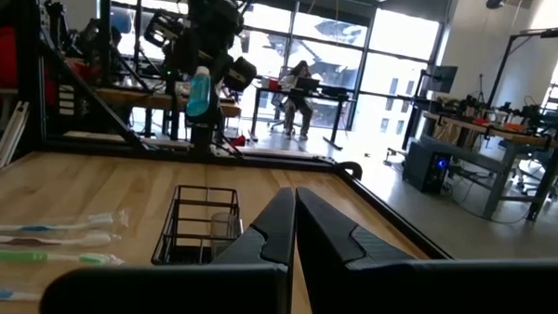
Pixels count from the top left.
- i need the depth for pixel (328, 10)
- 4.180 metres
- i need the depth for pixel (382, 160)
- 4.126 metres
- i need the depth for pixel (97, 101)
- 0.648 metres
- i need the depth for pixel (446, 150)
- 3.126 metres
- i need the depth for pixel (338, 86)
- 4.499 metres
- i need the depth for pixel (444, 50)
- 4.138 metres
